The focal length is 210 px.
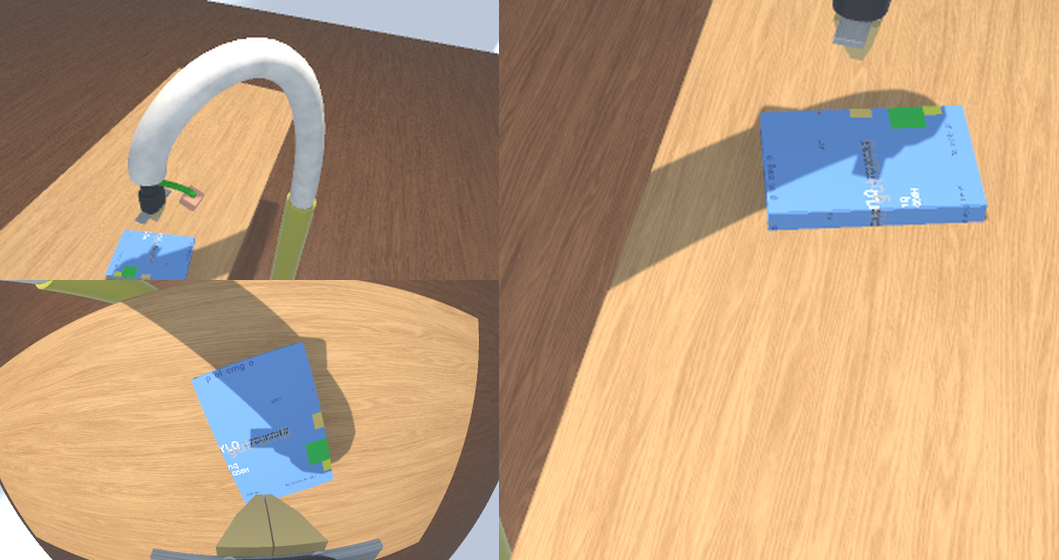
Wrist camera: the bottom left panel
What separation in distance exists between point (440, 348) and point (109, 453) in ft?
1.856

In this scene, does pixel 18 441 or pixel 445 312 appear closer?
pixel 445 312

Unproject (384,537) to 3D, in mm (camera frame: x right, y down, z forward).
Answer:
(322, 280, 365)

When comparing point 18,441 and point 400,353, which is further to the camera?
point 18,441

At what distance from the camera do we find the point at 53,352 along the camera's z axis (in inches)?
8.52

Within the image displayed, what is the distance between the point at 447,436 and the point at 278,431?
0.362 meters

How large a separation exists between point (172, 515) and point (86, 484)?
18.8 cm

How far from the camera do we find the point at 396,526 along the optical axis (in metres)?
0.354

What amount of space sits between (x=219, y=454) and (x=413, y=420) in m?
0.311

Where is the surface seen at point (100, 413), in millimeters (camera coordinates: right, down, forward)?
(-223, -9, 254)

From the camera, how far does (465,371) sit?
23.2cm

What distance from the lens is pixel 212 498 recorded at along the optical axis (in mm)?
303

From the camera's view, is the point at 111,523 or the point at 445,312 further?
the point at 111,523

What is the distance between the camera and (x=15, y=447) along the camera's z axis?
277 millimetres

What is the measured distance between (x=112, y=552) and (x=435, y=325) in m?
0.840

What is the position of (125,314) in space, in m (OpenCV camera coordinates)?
(-0.159, -0.136, 0.209)

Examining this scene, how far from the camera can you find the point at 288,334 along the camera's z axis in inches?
8.86

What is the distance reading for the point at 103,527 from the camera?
34.3 centimetres

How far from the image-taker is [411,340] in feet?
0.727

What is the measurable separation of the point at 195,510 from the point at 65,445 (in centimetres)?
27.2

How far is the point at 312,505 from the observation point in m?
0.312
